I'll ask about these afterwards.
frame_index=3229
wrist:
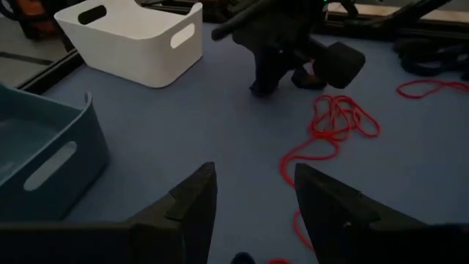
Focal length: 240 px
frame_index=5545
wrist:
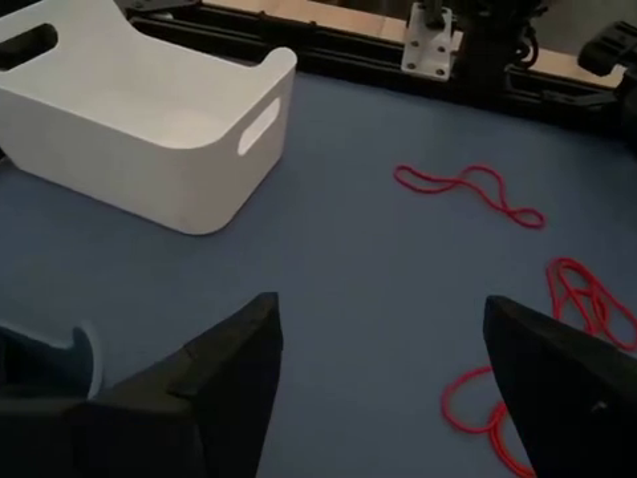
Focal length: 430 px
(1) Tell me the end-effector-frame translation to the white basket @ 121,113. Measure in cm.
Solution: left 20.3 cm, up 3.5 cm, forward 27.7 cm
